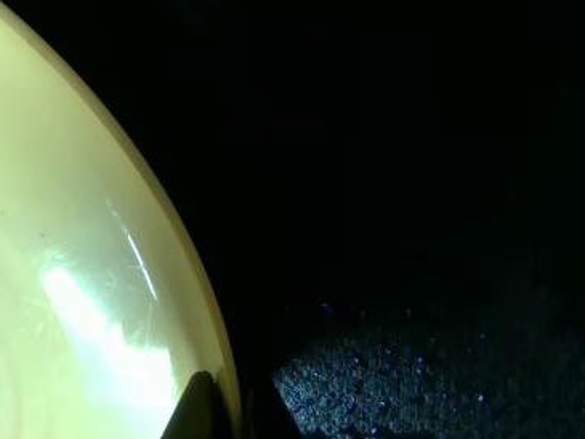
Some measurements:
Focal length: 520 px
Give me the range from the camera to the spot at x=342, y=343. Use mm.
Roughly 101 mm.
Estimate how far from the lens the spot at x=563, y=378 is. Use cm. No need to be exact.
Roughly 10 cm.
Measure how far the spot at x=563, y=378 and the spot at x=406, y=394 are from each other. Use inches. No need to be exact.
Roughly 1 in.
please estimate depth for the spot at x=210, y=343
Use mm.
Roughly 91 mm.
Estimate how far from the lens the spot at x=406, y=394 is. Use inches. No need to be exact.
Roughly 4 in.
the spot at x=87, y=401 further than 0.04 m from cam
Yep.
